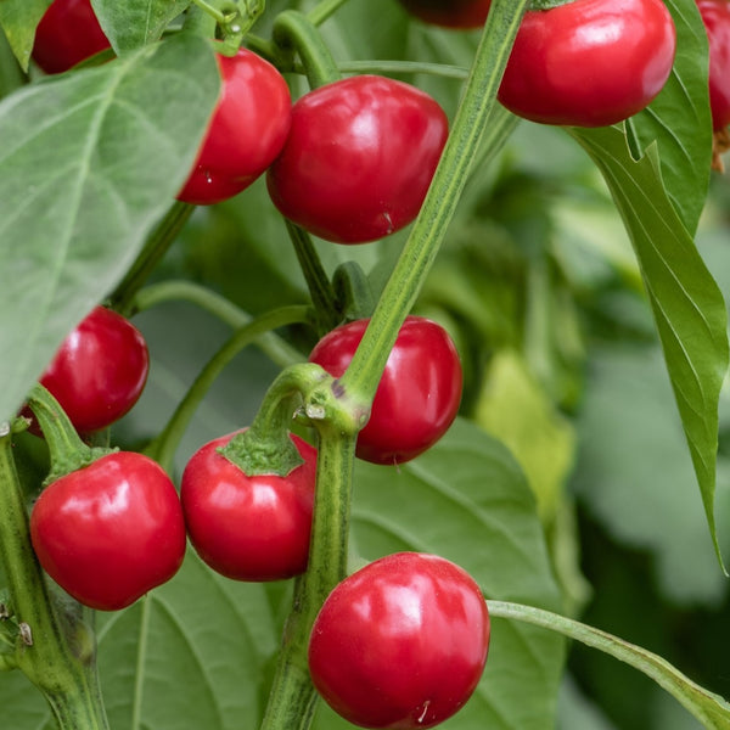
How far from the camera would you say the round red pepper at pixel (358, 158) is? Give it in centimeters. Answer in a sentence. Along the camera's viewing axis, the round red pepper at pixel (358, 158) is 29.0 cm out.
How wide should I open the fingers to get around the round red pepper at pixel (358, 158)? Give it in centimeters. Answer in a sentence. A grasp on the round red pepper at pixel (358, 158) requires a jaw opening of about 2.8 cm.
Who is nearer to the camera, the curved stem at pixel (215, 310) or the green calyx at pixel (262, 454)? Answer in a sentence. Comparing the curved stem at pixel (215, 310) and the green calyx at pixel (262, 454), the smaller distance from the camera belongs to the green calyx.
What gripper opening do I need for the curved stem at pixel (215, 310)? Give it in centimeters. Answer in a sentence. Measured across, the curved stem at pixel (215, 310) comes to 0.4 cm.
i need the depth for the green leaf at pixel (670, 295)
Give it in centimeters. Answer in a sentence. Measured from the camera, the green leaf at pixel (670, 295) is 32.1 cm away.
how big is the green calyx at pixel (262, 454) lengthwise
Give it in centimeters. Answer in a sentence. Based on the photo, the length of the green calyx at pixel (262, 454) is estimated at 1.3 cm.
